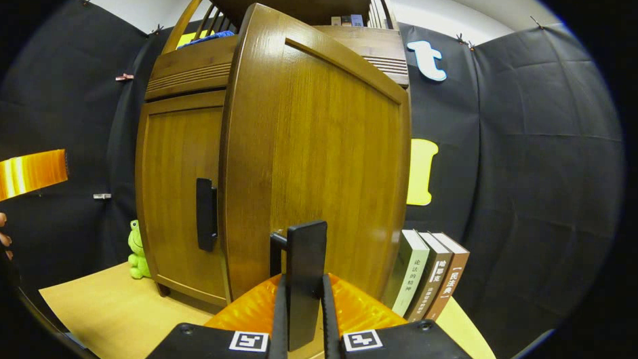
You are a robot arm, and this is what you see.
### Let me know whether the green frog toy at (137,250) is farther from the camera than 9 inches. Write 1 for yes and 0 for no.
1

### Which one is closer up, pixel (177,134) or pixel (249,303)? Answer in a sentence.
Comparing pixel (177,134) and pixel (249,303), the smaller distance from the camera belongs to pixel (249,303).

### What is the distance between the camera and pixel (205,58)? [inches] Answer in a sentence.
The range from the camera to pixel (205,58) is 13.5 inches.

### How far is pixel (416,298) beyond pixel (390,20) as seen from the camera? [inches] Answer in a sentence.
The offset in depth of pixel (416,298) relative to pixel (390,20) is 3.7 inches.

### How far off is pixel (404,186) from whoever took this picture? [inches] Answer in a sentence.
Seen from the camera, pixel (404,186) lies at a depth of 12.2 inches.

